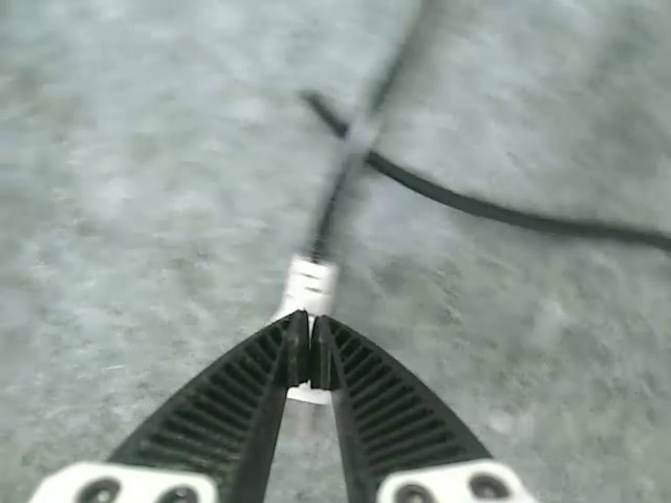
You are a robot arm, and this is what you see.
[request] Distance from camera: which is greater, the spot at pixel <463, 465> or the carpet at <126, 158>?
[reply] The carpet at <126, 158>
[request] Which is further off, the white plug at <312, 286> or the spot at pixel <240, 392>?
[reply] The white plug at <312, 286>
[request] what is distance of the spot at pixel <249, 482> to the camera
Round it.
[reply] 8 cm
[request] Please give distance of the carpet at <126, 158> from the white plug at <312, 286>. Round it.
[reply] 6 cm
[request] the spot at pixel <617, 472> vs the spot at pixel <365, 102>, which is further away
[reply] The spot at pixel <617, 472>
[request] How far away from the viewer does the spot at pixel <424, 465> sit? Round it.
[reply] 8 cm
[request] Calculate the distance from the spot at pixel <463, 465> to the spot at pixel <365, 102>. Round it.
[reply] 9 cm
